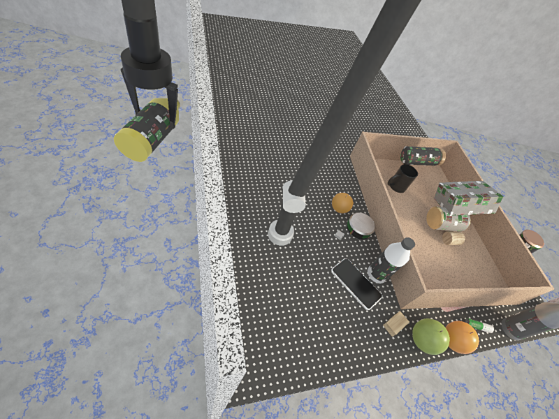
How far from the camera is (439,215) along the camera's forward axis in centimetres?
95.3

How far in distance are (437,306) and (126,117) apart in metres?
2.499

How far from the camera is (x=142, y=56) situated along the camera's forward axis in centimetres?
45.9

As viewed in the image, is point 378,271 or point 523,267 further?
point 523,267

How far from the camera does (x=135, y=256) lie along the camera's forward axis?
5.769ft

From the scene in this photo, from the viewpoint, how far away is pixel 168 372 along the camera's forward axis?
57.03 inches

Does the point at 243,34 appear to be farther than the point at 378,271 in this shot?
Yes

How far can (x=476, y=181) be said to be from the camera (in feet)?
3.284

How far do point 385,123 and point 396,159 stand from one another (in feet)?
0.785

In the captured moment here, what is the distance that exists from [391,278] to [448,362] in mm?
1256

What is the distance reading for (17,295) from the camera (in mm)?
1524

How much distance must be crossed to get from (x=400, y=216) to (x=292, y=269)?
0.449m

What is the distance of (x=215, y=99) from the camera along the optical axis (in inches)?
48.90

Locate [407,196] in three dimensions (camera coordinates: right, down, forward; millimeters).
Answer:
(464, -47, 1108)

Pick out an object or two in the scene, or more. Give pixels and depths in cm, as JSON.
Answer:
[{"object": "bottle", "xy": [390, 260], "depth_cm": 78.4}, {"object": "jar", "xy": [423, 156], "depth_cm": 104.9}, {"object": "mug", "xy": [401, 179], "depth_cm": 106.9}, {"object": "cylinder", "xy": [453, 238], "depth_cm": 97.1}]

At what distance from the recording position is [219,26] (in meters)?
1.633

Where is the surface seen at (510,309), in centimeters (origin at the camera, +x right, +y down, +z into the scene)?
(68.5, 29.7, 90.4)

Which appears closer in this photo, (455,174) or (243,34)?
(455,174)
